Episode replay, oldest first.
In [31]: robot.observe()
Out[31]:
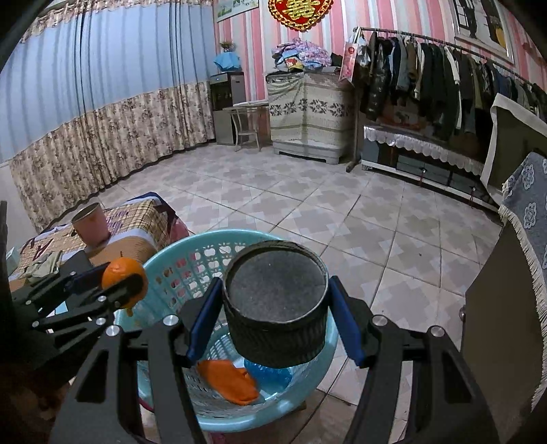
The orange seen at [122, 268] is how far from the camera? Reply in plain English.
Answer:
Looks like 0.14 m.
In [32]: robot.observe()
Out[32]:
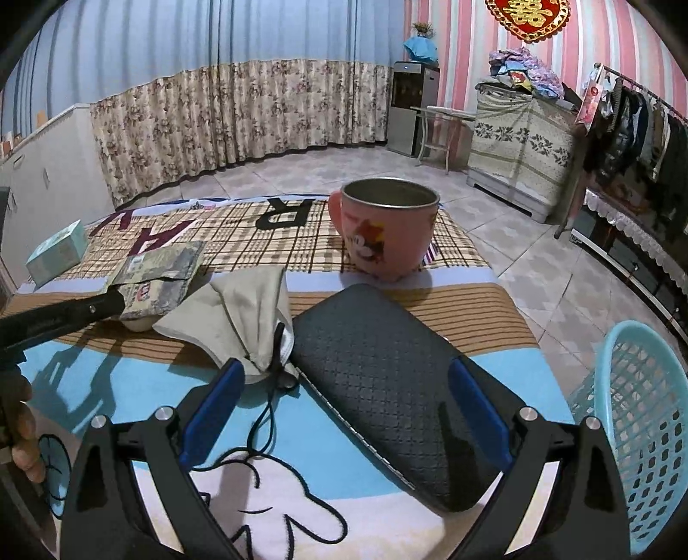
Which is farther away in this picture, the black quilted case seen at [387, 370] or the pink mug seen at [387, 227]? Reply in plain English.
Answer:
The pink mug is further.
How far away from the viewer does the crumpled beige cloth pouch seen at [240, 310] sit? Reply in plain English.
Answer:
Somewhere near 0.15 m.
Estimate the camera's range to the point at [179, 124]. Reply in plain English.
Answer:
The camera is 1.51 m from the point at [179, 124].
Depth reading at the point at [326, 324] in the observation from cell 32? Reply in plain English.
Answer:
0.16 m, roughly.
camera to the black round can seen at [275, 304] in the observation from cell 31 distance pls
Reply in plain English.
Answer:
0.09 m, roughly.
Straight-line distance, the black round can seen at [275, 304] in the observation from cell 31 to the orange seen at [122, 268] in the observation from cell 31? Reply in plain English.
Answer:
Approximately 0.14 m.
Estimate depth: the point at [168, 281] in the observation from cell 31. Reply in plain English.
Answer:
Close to 0.27 m.
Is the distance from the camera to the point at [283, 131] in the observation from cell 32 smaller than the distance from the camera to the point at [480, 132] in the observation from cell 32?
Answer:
no
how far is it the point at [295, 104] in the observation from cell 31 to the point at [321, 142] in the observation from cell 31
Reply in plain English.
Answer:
Around 0.44 m.
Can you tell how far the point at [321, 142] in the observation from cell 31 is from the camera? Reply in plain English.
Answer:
About 1.81 m.
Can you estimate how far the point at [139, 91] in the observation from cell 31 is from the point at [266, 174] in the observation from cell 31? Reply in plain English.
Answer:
About 1.94 m apart.
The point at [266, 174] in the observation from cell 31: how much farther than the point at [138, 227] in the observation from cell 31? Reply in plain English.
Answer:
Roughly 1.39 m.
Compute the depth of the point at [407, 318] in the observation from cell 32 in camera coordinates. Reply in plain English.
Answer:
0.17 m or so.
